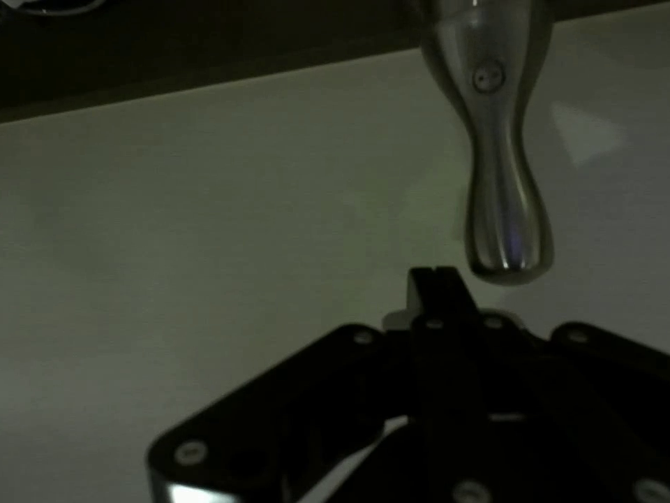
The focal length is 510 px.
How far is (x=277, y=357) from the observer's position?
32.2cm

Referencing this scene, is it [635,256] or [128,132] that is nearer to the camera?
[635,256]

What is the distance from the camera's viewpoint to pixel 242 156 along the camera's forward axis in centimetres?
34.9

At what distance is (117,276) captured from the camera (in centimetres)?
37.8

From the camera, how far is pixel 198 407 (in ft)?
1.115

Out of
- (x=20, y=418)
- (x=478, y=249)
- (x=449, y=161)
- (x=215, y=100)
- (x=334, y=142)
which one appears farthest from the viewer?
(x=20, y=418)

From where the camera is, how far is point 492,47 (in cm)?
16.8

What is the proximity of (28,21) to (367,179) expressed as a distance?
1.008 feet

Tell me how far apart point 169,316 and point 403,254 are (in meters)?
0.170

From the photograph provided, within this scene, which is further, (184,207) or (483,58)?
(184,207)

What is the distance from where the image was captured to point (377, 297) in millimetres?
302

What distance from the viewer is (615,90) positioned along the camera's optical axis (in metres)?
0.266

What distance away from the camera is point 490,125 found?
165 millimetres

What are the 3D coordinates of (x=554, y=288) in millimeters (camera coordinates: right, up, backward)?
(115, -20, -266)

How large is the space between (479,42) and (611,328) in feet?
0.539

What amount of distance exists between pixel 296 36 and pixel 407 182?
0.395 feet

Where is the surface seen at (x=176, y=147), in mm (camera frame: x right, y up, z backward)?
(-113, 75, -371)

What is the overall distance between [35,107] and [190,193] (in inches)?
6.60

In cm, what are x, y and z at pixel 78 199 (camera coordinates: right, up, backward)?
(-19.8, 4.0, -40.1)

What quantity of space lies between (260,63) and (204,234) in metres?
0.121

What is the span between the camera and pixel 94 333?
38.0cm

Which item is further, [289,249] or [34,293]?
[34,293]

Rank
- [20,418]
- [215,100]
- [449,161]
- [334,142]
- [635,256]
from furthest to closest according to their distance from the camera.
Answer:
[20,418]
[215,100]
[334,142]
[449,161]
[635,256]
